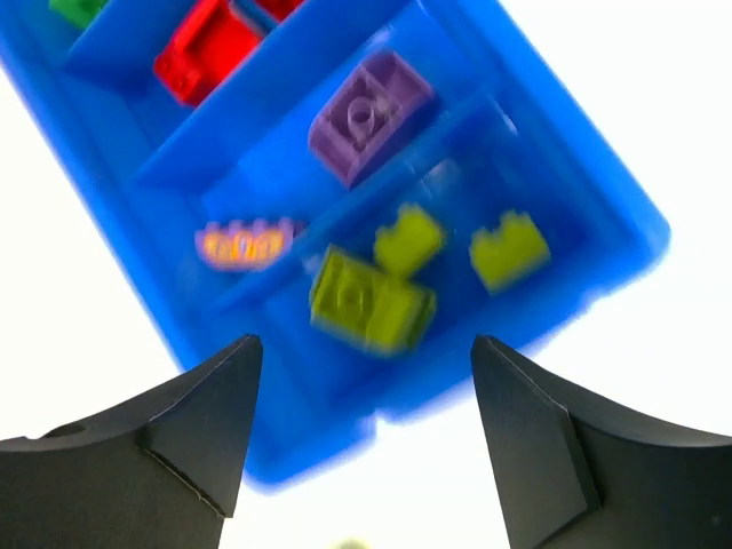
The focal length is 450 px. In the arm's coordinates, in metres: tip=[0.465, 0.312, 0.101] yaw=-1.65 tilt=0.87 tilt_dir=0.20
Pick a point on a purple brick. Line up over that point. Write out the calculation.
Purple brick: at (361, 128)
Going straight down, the gripper lands at: (416, 319)
Error right in the image ≈ -0.023 m
Error up in the image ≈ 0.090 m
Image right, in the arm's axes = (cos(yaw), sin(yaw)) = (cos(-1.65), sin(-1.65)) = (-0.079, -0.997)
Image up, in the arm's axes = (-sin(yaw), cos(yaw)) = (0.997, -0.079)
Move = error right · image right + error up · image up = -0.023 · (-0.079, -0.997) + 0.090 · (0.997, -0.079) = (0.092, 0.016) m
Target = tip + move = (0.465, 0.312) + (0.092, 0.016) = (0.557, 0.328) m
Length of the move = √(0.092² + 0.016²) = 0.093 m
Already lined up (within 0.02 m)? 0.093 ≥ 0.02, so no
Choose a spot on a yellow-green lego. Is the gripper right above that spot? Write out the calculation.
Yellow-green lego: at (504, 254)
Going straight down, the gripper lands at: (416, 319)
Error right in the image ≈ 0.042 m
Error up in the image ≈ 0.031 m
Image right, in the arm's axes = (cos(yaw), sin(yaw)) = (cos(-1.65), sin(-1.65)) = (-0.079, -0.997)
Image up, in the arm's axes = (-sin(yaw), cos(yaw)) = (0.997, -0.079)
Move = error right · image right + error up · image up = 0.042 · (-0.079, -0.997) + 0.031 · (0.997, -0.079) = (0.028, -0.044) m
Target = tip + move = (0.465, 0.312) + (0.028, -0.044) = (0.493, 0.268) m
Length of the move = √(0.028² + (-0.044)²) = 0.052 m
Lined up (within 0.02 m)? 0.052 ≥ 0.02, so no
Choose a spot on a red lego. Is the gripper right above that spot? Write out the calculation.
Red lego: at (214, 37)
Going straight down, the gripper lands at: (416, 319)
Error right in the image ≈ -0.093 m
Error up in the image ≈ 0.137 m
Image right, in the arm's axes = (cos(yaw), sin(yaw)) = (cos(-1.65), sin(-1.65)) = (-0.079, -0.997)
Image up, in the arm's axes = (-sin(yaw), cos(yaw)) = (0.997, -0.079)
Move = error right · image right + error up · image up = -0.093 · (-0.079, -0.997) + 0.137 · (0.997, -0.079) = (0.144, 0.082) m
Target = tip + move = (0.465, 0.312) + (0.144, 0.082) = (0.609, 0.394) m
Length of the move = √(0.144² + 0.082²) = 0.166 m
Lined up (within 0.02 m)? 0.166 ≥ 0.02, so no
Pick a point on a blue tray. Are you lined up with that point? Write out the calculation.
Blue tray: at (158, 168)
Going straight down, the gripper lands at: (416, 319)
Error right in the image ≈ -0.136 m
Error up in the image ≈ 0.079 m
Image right, in the arm's axes = (cos(yaw), sin(yaw)) = (cos(-1.65), sin(-1.65)) = (-0.079, -0.997)
Image up, in the arm's axes = (-sin(yaw), cos(yaw)) = (0.997, -0.079)
Move = error right · image right + error up · image up = -0.136 · (-0.079, -0.997) + 0.079 · (0.997, -0.079) = (0.090, 0.129) m
Target = tip + move = (0.465, 0.312) + (0.090, 0.129) = (0.555, 0.441) m
Length of the move = √(0.090² + 0.129²) = 0.157 m
Lined up (within 0.02 m)? 0.157 ≥ 0.02, so no
